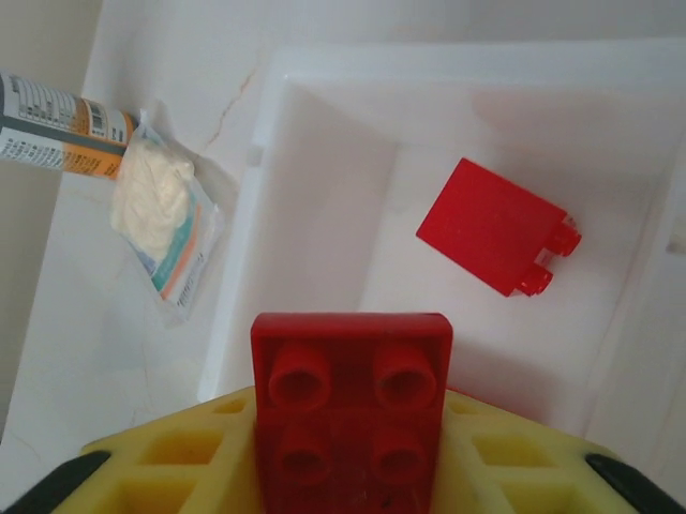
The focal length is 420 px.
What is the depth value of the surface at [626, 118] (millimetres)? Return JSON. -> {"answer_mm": 93}
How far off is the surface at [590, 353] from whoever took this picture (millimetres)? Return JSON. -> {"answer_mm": 145}
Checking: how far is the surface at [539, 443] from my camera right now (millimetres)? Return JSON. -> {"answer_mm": 68}
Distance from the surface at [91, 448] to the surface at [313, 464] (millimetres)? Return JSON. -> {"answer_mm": 36}
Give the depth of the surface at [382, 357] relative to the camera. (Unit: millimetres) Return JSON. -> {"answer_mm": 68}
